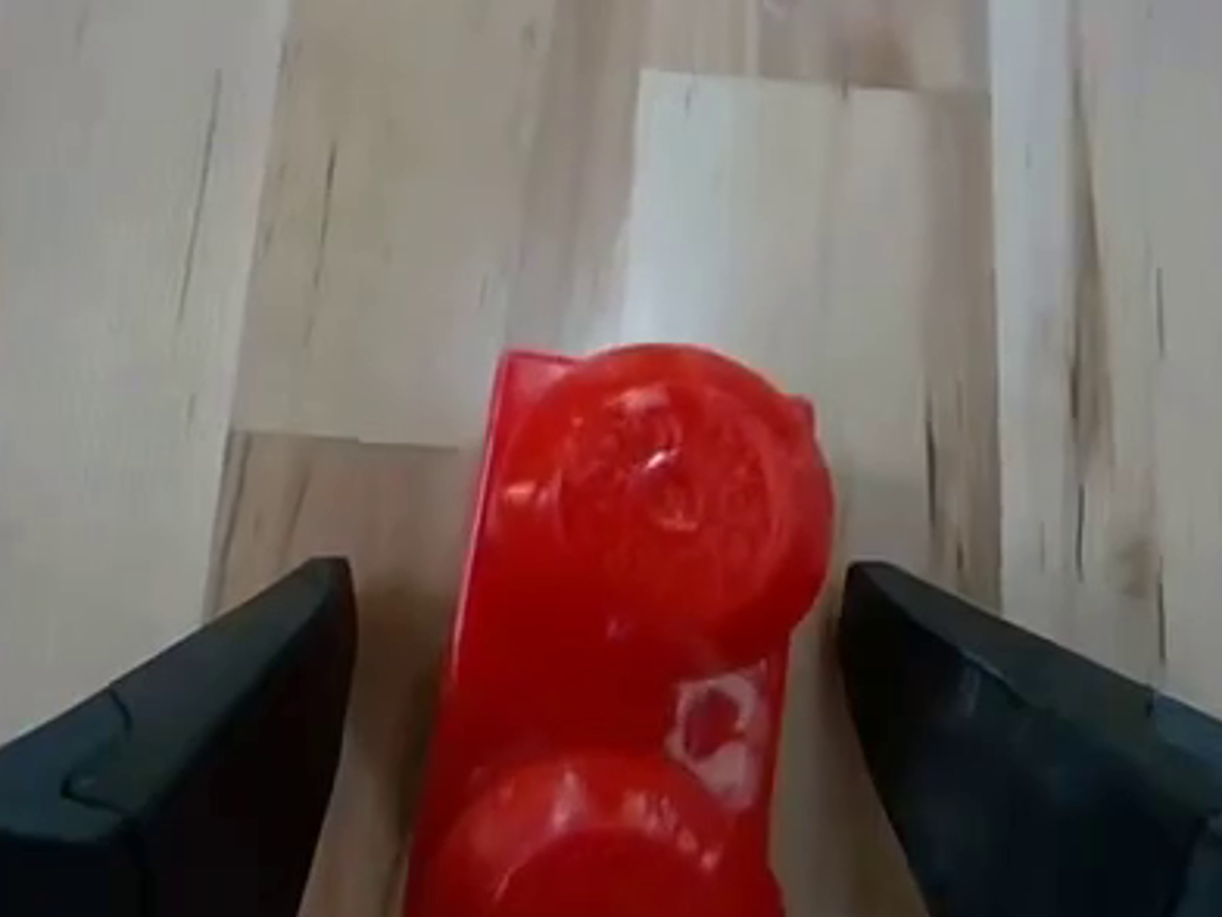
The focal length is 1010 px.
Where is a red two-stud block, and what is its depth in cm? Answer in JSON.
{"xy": [637, 647], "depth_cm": 8.0}
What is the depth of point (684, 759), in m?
0.082
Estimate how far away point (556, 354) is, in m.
0.116
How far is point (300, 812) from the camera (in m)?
0.088
